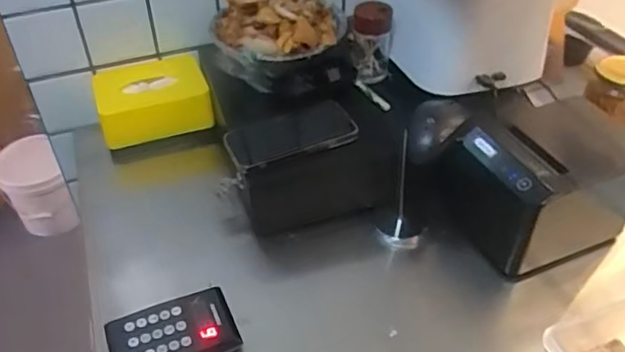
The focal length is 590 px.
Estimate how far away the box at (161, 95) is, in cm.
90.0
